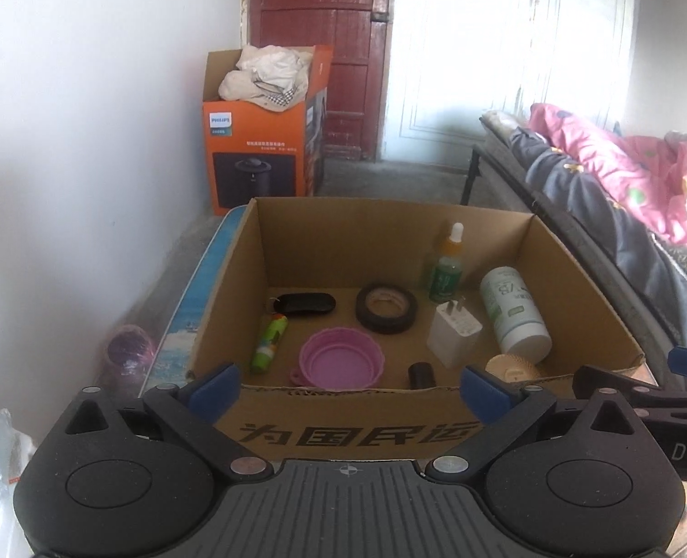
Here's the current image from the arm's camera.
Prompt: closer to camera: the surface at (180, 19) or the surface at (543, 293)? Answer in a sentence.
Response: That's the surface at (543, 293).

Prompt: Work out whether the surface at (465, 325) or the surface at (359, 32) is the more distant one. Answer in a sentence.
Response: It's the surface at (359, 32).

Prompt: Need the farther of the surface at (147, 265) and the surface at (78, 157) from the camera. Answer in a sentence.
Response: I'd go with the surface at (147, 265).

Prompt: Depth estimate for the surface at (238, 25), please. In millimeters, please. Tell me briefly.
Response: Roughly 1416 mm.

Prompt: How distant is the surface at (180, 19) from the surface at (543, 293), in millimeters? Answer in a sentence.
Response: I get 1400 mm.

